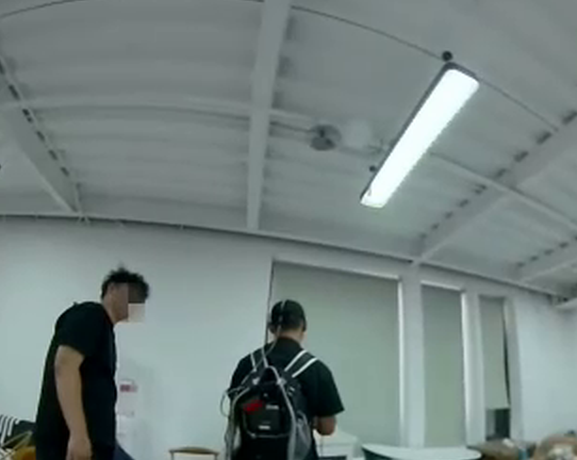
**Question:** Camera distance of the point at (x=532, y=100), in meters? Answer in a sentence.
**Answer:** From where the picture was taken, the point at (x=532, y=100) is about 1.581 m away.

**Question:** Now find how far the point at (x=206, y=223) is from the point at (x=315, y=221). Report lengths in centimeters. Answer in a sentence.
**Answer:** The point at (x=315, y=221) and the point at (x=206, y=223) sit about 119.7 cm from each other.

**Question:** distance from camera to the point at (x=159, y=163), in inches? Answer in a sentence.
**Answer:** The point at (x=159, y=163) has a depth from the camera of 106.5 in.

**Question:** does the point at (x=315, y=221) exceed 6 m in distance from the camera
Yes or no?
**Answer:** no

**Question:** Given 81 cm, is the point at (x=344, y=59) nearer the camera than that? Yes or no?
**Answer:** no

